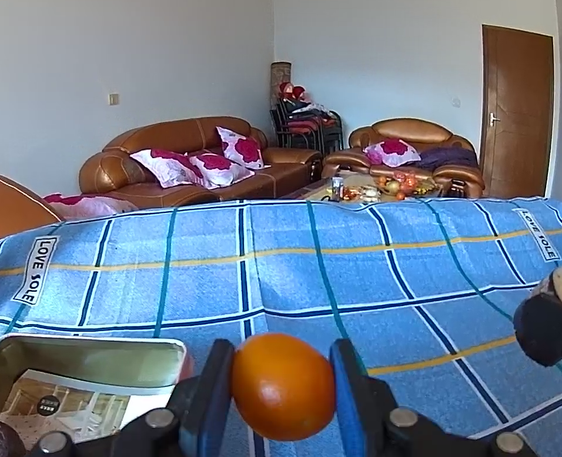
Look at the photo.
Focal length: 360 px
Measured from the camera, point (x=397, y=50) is 3.71 m away.
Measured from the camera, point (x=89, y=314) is 0.30 m away.
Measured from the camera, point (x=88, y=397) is 0.20 m away.
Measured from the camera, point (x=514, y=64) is 3.18 m away.
